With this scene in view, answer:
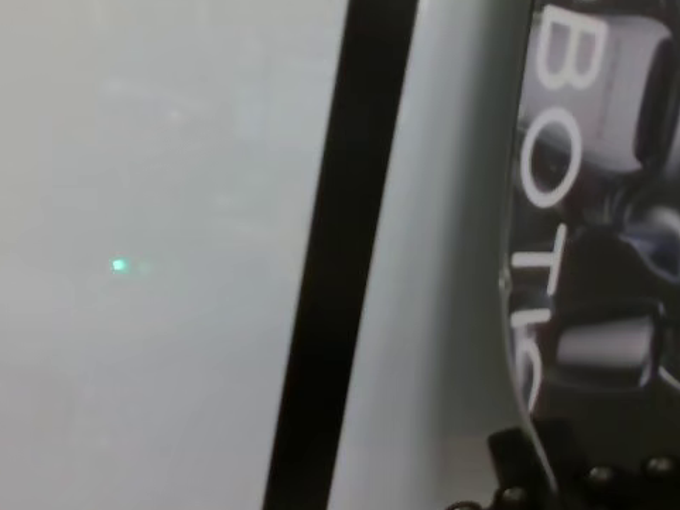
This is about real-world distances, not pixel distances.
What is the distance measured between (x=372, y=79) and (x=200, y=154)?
0.037 m

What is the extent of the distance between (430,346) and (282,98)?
0.063 meters

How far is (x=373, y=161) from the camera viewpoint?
16.3 centimetres

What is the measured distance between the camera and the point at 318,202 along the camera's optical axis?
162mm

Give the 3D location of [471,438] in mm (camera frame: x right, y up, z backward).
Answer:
(30, -42, -194)

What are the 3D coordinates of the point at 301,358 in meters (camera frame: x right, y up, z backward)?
(-0.008, -0.020, -0.166)

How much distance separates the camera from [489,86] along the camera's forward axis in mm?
178

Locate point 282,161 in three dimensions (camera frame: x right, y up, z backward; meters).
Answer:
(-0.012, 0.019, -0.172)

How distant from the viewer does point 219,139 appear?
0.167 meters

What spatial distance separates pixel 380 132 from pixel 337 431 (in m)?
0.062

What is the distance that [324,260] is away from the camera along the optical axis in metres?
0.163

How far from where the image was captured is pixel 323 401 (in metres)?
0.171

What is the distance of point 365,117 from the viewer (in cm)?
16.0

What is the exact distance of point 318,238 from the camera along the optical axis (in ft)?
0.532

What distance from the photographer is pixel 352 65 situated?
0.517ft
